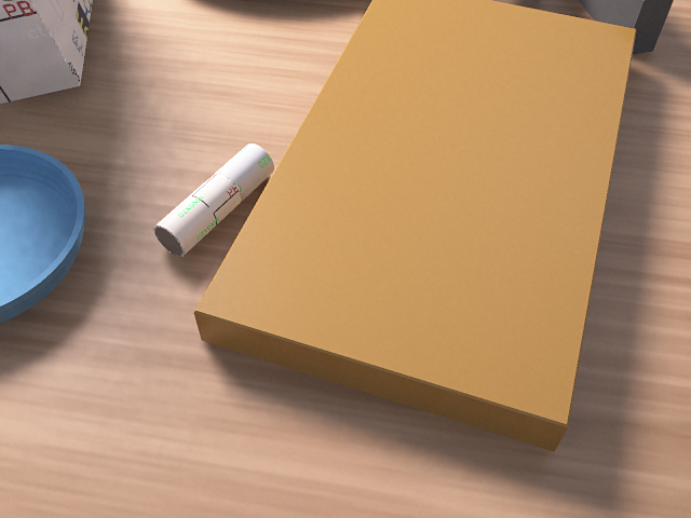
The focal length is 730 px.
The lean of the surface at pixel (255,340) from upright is 0°.
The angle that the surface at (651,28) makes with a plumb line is 0°.
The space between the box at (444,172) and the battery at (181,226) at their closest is 0.7 centimeters.
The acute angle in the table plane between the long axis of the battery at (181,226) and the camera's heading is 34°.
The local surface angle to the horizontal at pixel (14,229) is 0°.
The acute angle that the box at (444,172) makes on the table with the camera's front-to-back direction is 19°.
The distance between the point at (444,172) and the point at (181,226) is 12.2 centimeters.
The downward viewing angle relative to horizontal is 52°.
